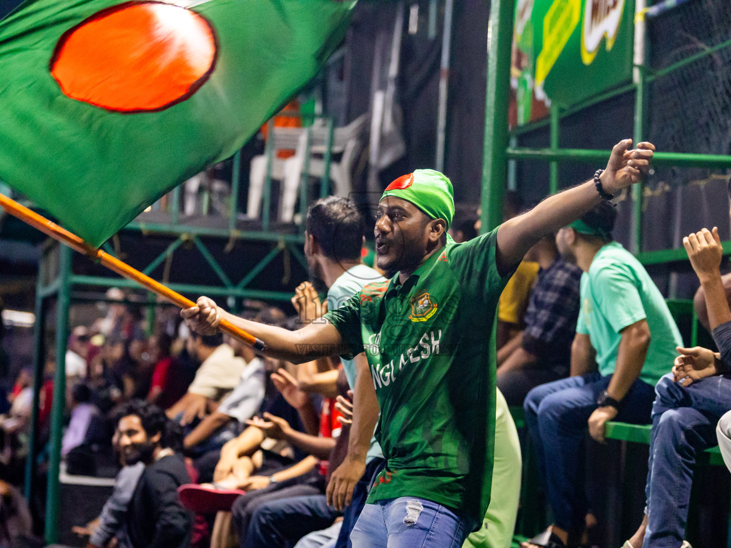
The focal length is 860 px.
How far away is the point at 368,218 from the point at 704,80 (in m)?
3.46

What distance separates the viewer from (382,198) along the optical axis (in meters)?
2.77

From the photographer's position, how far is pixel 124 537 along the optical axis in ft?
18.3

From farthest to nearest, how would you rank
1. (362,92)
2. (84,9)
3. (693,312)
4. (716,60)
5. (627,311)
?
(362,92)
(716,60)
(693,312)
(627,311)
(84,9)

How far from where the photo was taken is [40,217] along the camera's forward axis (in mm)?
2904

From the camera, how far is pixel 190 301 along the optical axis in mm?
2925

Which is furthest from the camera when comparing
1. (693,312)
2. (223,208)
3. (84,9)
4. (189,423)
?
(223,208)

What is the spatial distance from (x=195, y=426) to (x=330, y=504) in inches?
169

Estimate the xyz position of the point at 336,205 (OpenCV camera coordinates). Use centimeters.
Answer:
(-13, -30, 379)

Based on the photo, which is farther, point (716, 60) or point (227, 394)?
point (227, 394)

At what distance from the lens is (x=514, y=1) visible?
157 inches

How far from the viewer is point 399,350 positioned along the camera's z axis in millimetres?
2645

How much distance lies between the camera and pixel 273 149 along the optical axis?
10705 mm

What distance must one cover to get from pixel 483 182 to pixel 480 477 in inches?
75.2

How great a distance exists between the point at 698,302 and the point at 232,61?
234cm

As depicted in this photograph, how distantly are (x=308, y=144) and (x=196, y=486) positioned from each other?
552cm

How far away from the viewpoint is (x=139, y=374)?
1011cm

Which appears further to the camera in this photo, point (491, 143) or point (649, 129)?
point (649, 129)

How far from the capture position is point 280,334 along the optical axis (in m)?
2.95

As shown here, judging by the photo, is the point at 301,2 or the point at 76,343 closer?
the point at 301,2

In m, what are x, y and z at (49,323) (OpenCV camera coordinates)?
(-6.74, 1.06, 18.47)

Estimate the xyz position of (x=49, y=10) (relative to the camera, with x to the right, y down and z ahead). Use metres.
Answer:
(-1.16, -0.96, 3.18)

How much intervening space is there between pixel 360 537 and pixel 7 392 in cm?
1511
